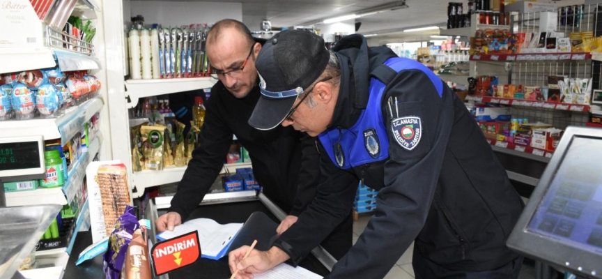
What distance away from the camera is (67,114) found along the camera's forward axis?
5.31 feet

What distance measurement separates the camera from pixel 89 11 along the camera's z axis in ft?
9.06

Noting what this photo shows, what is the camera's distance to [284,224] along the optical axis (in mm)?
1841

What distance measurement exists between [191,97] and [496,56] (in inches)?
122

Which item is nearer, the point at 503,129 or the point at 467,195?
the point at 467,195

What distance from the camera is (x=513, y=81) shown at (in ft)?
17.4

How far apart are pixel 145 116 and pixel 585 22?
4174mm

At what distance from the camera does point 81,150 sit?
85.7 inches

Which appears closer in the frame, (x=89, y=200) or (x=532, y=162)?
(x=89, y=200)

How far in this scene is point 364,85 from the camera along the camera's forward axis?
136cm

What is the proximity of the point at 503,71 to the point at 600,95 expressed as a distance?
1.67 m

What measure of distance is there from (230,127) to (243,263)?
3.32 feet

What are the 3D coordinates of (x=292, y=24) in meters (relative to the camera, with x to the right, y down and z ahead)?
(-0.28, -3.74, 15.20)

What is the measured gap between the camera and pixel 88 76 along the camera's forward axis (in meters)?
2.51

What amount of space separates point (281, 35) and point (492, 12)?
447 cm

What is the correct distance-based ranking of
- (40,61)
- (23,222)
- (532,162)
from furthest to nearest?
(532,162) > (40,61) > (23,222)

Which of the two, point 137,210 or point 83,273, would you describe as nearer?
point 83,273

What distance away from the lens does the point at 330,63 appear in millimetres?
1354

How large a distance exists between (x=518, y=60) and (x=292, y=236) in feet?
12.5

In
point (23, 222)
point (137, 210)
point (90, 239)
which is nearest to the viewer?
point (23, 222)

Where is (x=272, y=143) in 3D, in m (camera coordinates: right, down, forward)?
(-0.15, 0.02, 2.36)

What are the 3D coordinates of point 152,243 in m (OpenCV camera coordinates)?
(-0.57, 0.40, 1.79)

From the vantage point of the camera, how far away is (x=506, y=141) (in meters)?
4.71
